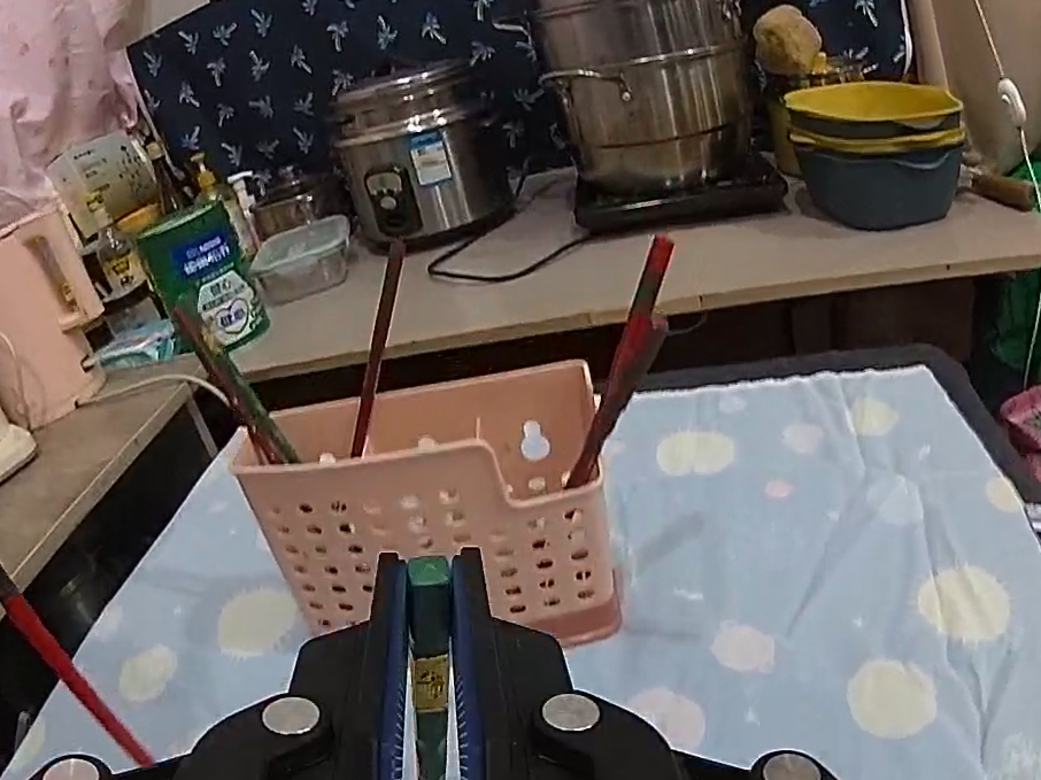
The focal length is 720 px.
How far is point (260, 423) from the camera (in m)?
0.391
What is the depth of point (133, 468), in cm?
86.0
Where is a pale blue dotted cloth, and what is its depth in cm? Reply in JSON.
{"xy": [839, 584], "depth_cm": 35.3}
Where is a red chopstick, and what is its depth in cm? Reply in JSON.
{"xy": [647, 330], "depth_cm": 33.9}
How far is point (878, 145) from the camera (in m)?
0.623
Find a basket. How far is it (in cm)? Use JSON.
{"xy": [462, 464], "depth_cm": 33.0}
